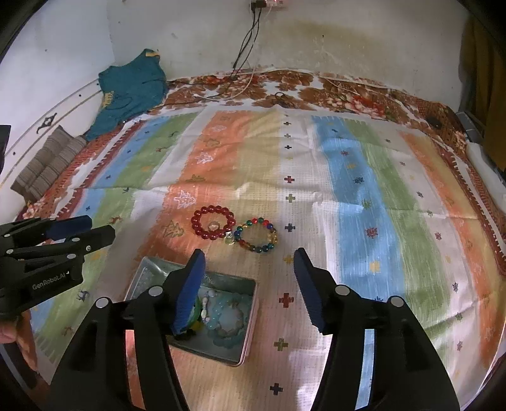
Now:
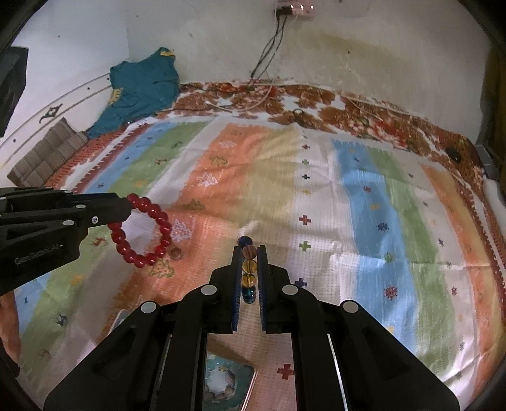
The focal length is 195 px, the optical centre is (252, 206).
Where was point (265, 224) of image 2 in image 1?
[256, 184]
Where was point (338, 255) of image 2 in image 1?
[320, 203]
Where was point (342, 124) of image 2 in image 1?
[321, 101]
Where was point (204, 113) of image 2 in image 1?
[194, 105]
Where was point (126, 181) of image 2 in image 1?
[133, 169]
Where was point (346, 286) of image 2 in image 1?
[329, 227]
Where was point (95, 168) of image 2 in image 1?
[99, 165]
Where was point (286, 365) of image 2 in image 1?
[285, 294]
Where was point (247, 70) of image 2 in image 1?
[230, 62]
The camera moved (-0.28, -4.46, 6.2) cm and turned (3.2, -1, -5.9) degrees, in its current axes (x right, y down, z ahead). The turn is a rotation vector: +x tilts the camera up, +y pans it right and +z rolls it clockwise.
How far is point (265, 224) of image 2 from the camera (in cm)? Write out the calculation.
Same point in image 1: (256, 184)
Lens distortion: small
Without the rotation = (256, 184) rotated by (-3.2, 1, 5.9) degrees = (261, 196)
Shift in y = 196 - 224 = -28 px
Pixels from centre = 196 - 206 = -10 px
Depth = (focal length × move down - pixels from centre × move ahead) / shift = (195 × (-4.46) - (-10) × 6.2) / (-28) = (-869.7 - (-62)) / (-28) = -807.7 / (-28) = 28.8 cm
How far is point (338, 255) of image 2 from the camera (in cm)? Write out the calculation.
Same point in image 1: (320, 203)
Lens distortion: too large to triangulate
Depth ≈ 24.6 cm
